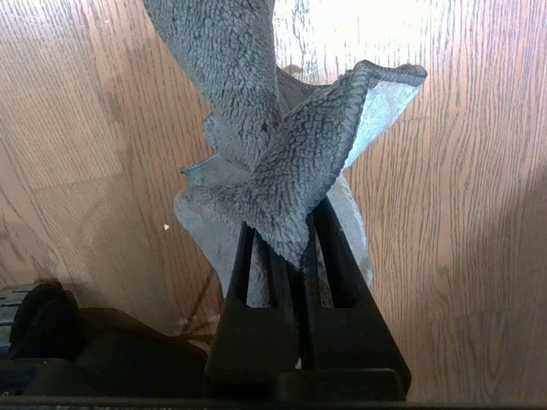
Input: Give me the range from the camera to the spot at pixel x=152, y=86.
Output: about 418 mm
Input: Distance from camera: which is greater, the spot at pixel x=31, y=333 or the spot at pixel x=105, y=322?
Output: the spot at pixel x=105, y=322
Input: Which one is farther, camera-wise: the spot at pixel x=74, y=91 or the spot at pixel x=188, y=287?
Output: the spot at pixel x=188, y=287
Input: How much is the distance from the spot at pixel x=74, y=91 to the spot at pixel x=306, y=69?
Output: about 268 mm
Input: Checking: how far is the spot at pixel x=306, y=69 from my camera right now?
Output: about 411 mm
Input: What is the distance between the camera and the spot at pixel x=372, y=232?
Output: about 509 mm
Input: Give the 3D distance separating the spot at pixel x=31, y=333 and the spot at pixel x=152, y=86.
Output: about 334 mm
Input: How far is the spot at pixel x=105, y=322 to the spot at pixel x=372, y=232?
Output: about 413 mm
